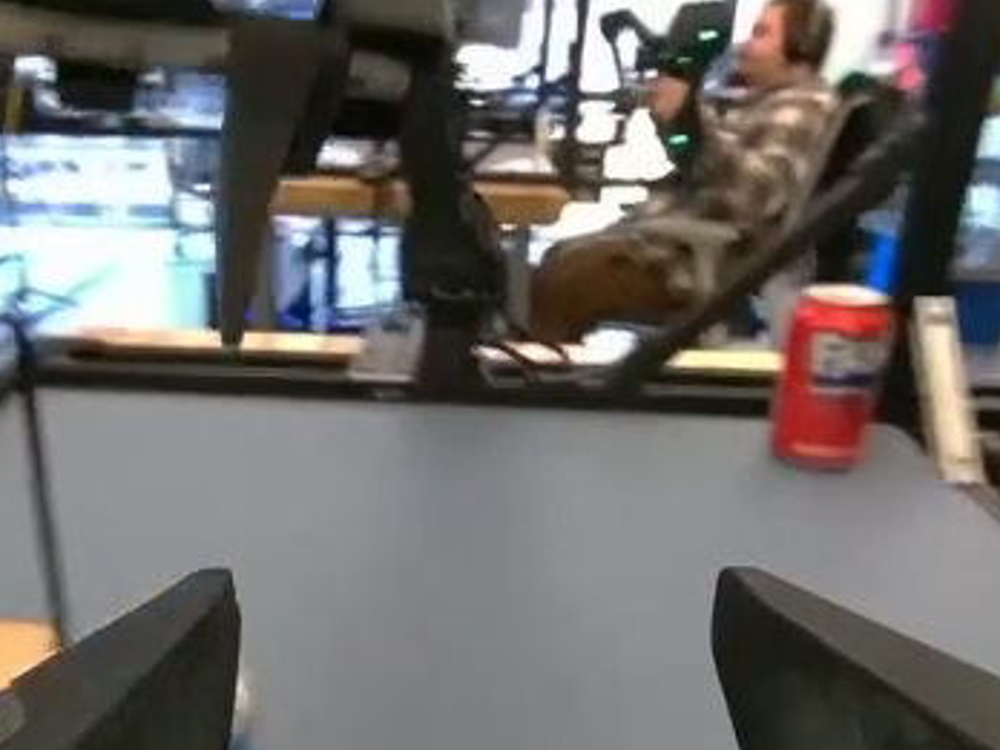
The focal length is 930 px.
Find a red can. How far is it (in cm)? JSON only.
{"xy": [837, 340], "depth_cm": 64.8}
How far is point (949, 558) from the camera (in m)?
0.570
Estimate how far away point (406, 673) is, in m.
0.455
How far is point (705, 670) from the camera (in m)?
0.461
